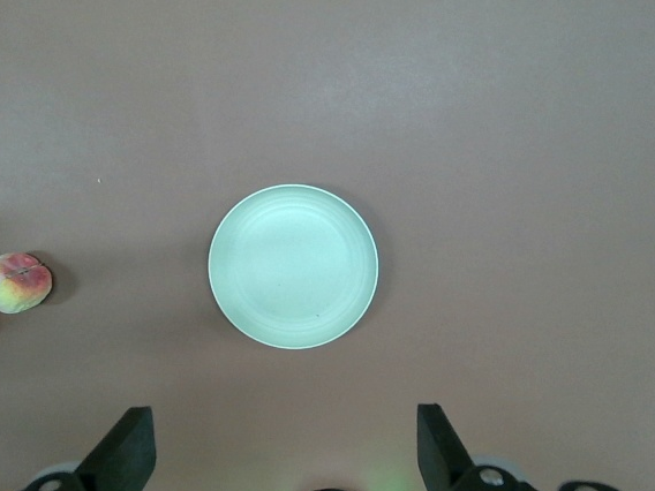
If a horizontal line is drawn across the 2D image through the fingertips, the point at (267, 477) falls below it.
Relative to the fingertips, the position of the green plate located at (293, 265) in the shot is higher.
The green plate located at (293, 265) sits 44 cm from the gripper's fingertips.
